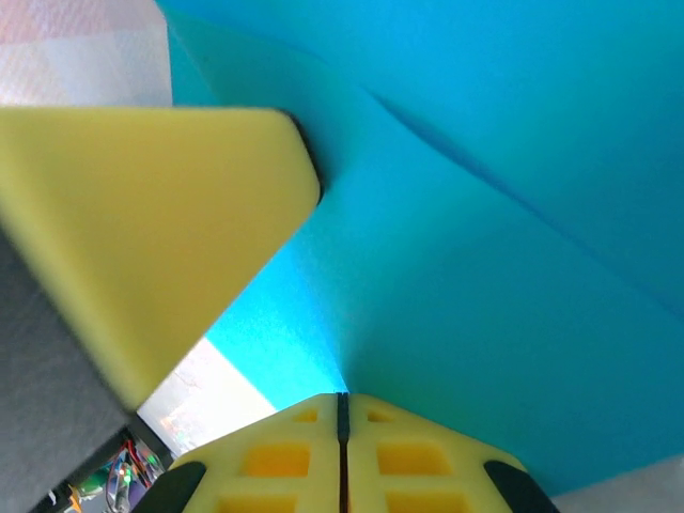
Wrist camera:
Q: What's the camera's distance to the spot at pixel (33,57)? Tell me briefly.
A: Along the camera's viewing axis, the spot at pixel (33,57) is 12.7 centimeters out.
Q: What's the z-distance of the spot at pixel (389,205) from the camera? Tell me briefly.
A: The camera is separated from the spot at pixel (389,205) by 6.1 centimeters.
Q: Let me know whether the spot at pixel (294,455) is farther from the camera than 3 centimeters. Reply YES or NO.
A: YES
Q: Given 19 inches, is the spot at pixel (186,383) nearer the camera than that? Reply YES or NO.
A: YES
